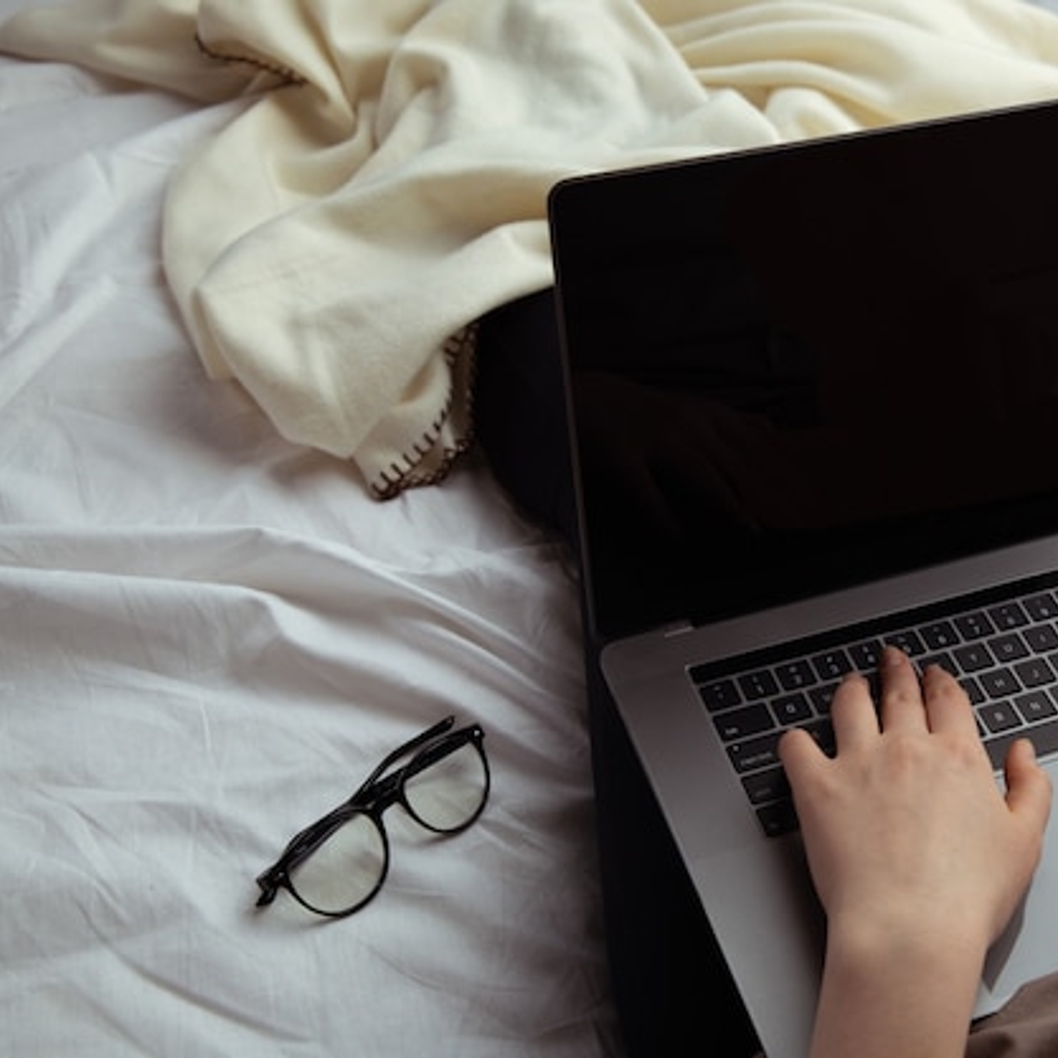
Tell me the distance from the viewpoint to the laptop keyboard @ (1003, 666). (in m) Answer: roughly 1.148 metres
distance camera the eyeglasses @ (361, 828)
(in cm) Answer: roughly 117.4 centimetres
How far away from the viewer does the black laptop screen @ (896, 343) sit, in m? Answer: roughly 1.122 metres
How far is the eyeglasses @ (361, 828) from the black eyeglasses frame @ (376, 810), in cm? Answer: roughly 1.2 centimetres
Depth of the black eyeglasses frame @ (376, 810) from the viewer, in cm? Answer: roughly 117.1 centimetres
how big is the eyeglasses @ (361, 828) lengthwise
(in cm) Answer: roughly 13.5 centimetres
